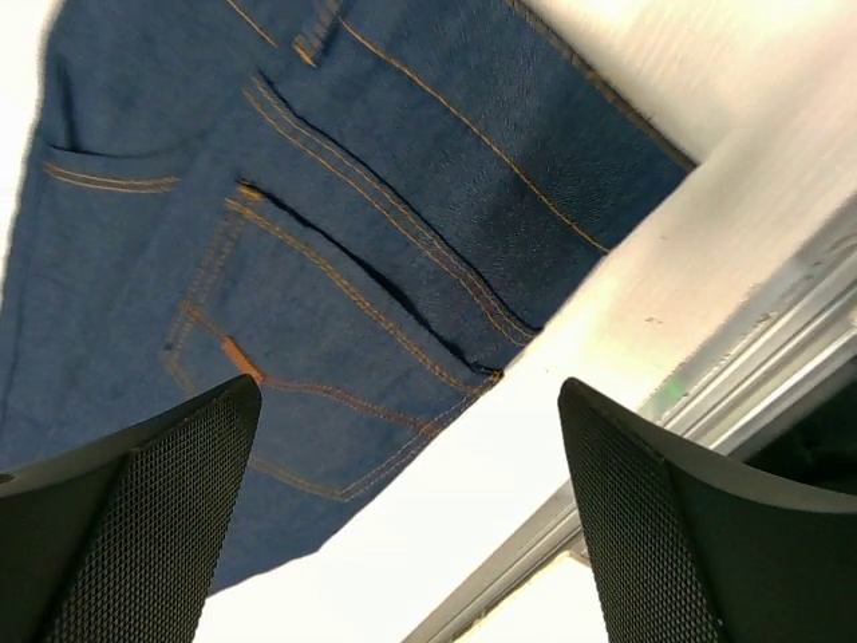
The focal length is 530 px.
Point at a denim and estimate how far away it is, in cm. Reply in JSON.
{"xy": [340, 201], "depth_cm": 21.5}
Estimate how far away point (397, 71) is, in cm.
18.1
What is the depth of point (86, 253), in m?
0.28
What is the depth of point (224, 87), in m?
0.21
